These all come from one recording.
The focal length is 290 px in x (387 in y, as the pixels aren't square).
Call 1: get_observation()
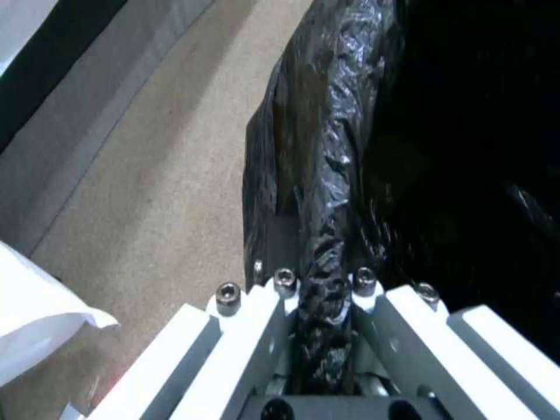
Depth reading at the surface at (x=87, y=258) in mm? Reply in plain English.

From the viewpoint of this photo, the surface at (x=87, y=258) is 468mm away.

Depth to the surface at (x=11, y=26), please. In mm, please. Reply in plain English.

Looking through the camera, the surface at (x=11, y=26) is about 275mm away.

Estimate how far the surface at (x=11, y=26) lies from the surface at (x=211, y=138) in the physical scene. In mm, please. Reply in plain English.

The straight-line distance between the surface at (x=211, y=138) and the surface at (x=11, y=26) is 322mm.

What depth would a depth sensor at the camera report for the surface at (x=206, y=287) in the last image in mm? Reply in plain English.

The image puts the surface at (x=206, y=287) in the last image at a depth of 447mm.

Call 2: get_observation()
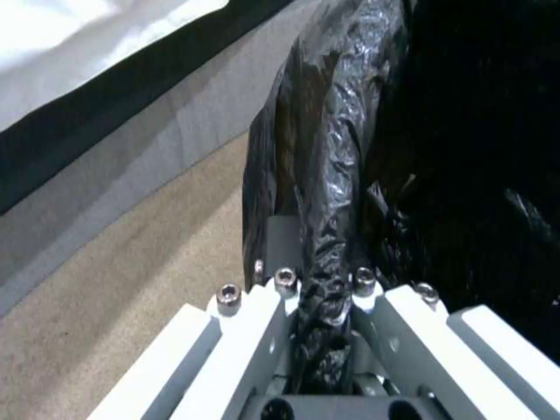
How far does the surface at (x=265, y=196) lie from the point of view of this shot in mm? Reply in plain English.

The estimated depth of the surface at (x=265, y=196) from the camera is 132mm.

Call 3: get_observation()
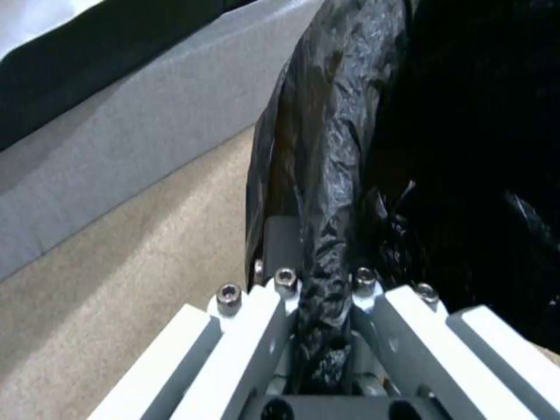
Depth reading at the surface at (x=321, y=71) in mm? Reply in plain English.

The estimated depth of the surface at (x=321, y=71) from the camera is 105mm.

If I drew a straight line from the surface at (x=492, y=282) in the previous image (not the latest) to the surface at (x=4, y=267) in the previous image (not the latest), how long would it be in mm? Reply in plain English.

Measured point to point, the surface at (x=492, y=282) in the previous image (not the latest) and the surface at (x=4, y=267) in the previous image (not the latest) are 588mm apart.

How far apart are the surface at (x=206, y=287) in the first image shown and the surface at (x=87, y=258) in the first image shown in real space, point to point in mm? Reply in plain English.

The direct distance between the surface at (x=206, y=287) in the first image shown and the surface at (x=87, y=258) in the first image shown works out to 210mm.

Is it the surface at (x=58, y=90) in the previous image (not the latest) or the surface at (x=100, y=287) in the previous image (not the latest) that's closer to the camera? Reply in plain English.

Between the surface at (x=100, y=287) in the previous image (not the latest) and the surface at (x=58, y=90) in the previous image (not the latest), the nearer to the camera turns out to be the surface at (x=58, y=90) in the previous image (not the latest).

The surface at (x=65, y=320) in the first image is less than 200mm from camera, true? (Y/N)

N

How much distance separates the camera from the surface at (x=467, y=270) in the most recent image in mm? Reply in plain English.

By my estimate, the surface at (x=467, y=270) in the most recent image is 214mm from the camera.

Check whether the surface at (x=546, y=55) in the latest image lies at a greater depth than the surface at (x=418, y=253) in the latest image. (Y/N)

N

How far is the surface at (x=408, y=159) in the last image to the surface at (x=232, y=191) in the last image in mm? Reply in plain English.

distance from the surface at (x=408, y=159) in the last image to the surface at (x=232, y=191) in the last image is roughly 394mm

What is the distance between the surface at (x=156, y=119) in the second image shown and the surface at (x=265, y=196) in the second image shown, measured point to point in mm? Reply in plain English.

The surface at (x=156, y=119) in the second image shown and the surface at (x=265, y=196) in the second image shown are 411mm apart.

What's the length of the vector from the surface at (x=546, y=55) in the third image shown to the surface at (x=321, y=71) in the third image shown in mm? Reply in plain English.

The surface at (x=321, y=71) in the third image shown lies at a distance from the surface at (x=546, y=55) in the third image shown of about 146mm.

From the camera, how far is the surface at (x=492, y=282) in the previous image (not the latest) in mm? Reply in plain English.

The camera sees the surface at (x=492, y=282) in the previous image (not the latest) at a depth of 209mm.

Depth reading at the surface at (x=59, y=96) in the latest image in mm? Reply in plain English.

Looking through the camera, the surface at (x=59, y=96) in the latest image is about 328mm away.

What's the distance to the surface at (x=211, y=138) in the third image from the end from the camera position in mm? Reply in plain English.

The estimated depth of the surface at (x=211, y=138) in the third image from the end from the camera is 571mm.

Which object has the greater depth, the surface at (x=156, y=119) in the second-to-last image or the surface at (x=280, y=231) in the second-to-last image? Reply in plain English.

Of the surface at (x=156, y=119) in the second-to-last image and the surface at (x=280, y=231) in the second-to-last image, the camera is farther from the surface at (x=156, y=119) in the second-to-last image.

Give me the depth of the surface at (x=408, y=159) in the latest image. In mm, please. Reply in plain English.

The surface at (x=408, y=159) in the latest image is at a depth of 200mm.

